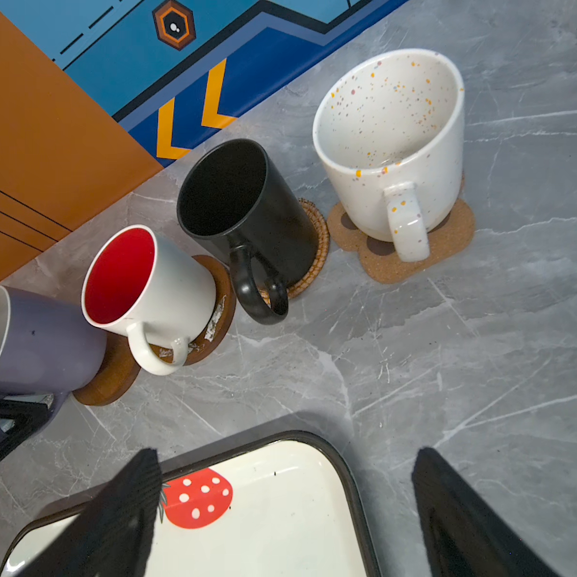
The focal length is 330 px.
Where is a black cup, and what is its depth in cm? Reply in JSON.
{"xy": [249, 215], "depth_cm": 21.4}
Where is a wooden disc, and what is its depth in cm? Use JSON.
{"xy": [110, 377], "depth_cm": 34.2}
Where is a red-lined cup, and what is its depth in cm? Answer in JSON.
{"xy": [149, 285], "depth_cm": 24.3}
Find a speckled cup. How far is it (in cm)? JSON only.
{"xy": [390, 150], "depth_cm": 27.5}
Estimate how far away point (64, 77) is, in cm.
37.9
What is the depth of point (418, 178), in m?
0.185
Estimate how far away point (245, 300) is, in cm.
22.1
